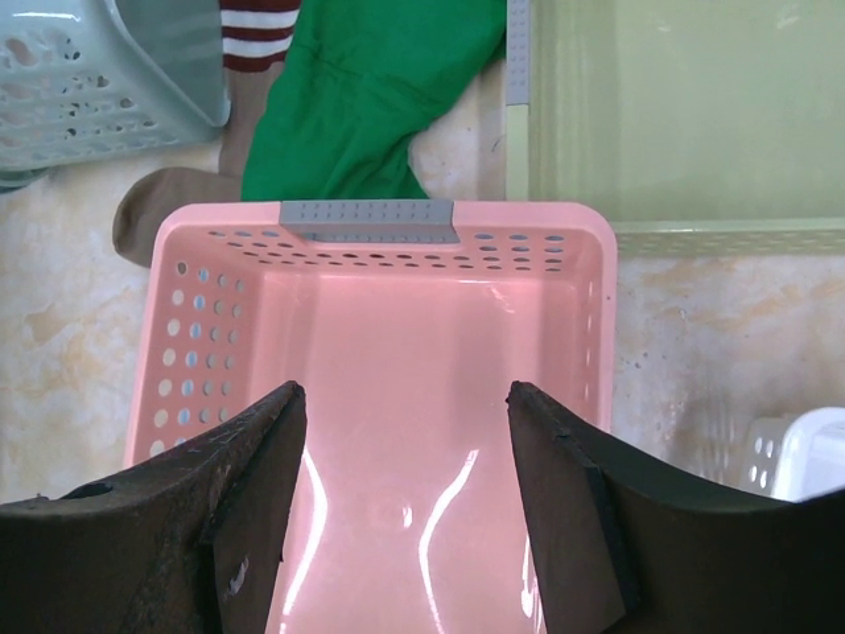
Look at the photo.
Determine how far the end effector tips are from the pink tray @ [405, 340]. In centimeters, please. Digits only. 15.1
